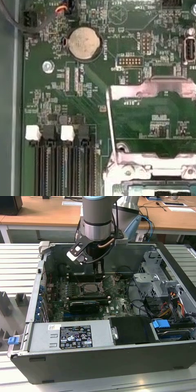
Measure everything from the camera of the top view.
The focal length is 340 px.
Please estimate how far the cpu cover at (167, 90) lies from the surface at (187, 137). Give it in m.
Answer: 0.032 m
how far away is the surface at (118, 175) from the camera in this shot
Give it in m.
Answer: 0.206 m
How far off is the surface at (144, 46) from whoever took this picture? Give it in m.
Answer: 0.209 m
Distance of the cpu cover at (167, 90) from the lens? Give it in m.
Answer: 0.199 m
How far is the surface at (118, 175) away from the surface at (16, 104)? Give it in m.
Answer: 0.077 m
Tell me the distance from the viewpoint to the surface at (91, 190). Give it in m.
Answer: 0.213 m
